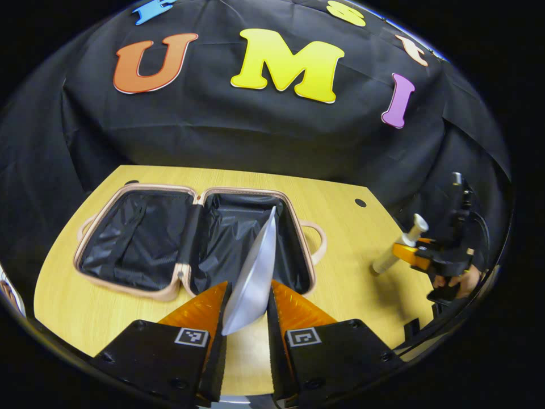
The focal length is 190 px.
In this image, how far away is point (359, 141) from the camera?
58.4 cm

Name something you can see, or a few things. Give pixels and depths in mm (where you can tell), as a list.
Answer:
- beige suitcase (134, 287): 199 mm
- silvery-white tube (256, 275)
- wooden table (344, 238): 478 mm

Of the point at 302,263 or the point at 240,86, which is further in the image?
the point at 240,86

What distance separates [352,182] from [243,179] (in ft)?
1.505

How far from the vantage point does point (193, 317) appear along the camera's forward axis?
7.5 cm

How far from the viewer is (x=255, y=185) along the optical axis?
1.913ft

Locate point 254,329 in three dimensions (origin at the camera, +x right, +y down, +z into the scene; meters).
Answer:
(-0.024, 0.241, 0.236)

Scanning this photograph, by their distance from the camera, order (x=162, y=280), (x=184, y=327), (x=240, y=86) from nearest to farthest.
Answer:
(x=184, y=327) → (x=162, y=280) → (x=240, y=86)

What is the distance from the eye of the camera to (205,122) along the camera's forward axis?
47.3 cm

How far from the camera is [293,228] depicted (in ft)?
1.244

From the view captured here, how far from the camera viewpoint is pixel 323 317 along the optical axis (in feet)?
0.261

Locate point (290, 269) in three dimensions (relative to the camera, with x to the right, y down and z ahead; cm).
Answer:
(3.9, 14.6, 33.6)

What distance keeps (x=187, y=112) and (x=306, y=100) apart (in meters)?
0.368

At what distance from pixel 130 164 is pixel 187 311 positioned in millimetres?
694

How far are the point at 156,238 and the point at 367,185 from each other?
2.663 feet

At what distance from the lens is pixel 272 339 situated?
6.3cm

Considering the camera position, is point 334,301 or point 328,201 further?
point 328,201

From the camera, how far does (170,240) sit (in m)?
0.300
